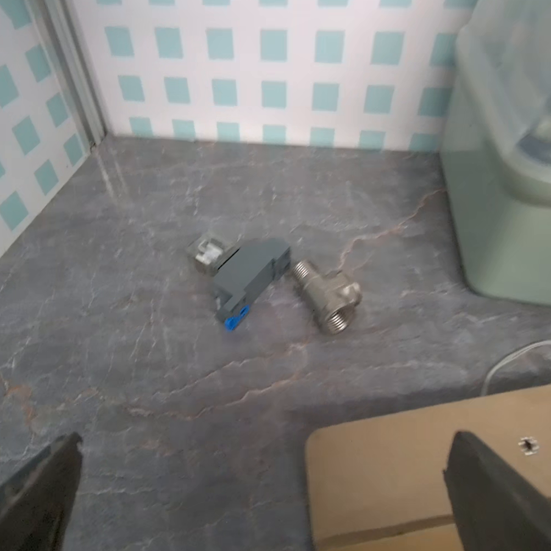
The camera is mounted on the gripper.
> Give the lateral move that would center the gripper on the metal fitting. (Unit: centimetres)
My estimate is 4.5 cm right.
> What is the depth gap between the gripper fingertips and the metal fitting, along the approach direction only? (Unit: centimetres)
14.5 cm or so.
